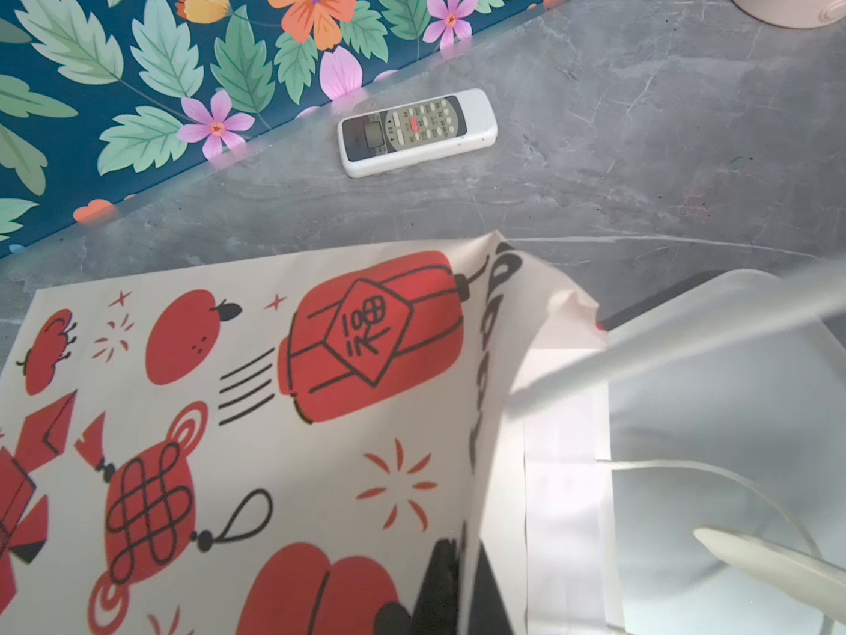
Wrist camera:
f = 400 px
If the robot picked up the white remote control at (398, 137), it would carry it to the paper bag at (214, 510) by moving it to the left in the frame.
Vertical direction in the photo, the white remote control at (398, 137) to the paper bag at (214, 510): down.
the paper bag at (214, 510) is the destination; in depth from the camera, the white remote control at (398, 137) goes closer
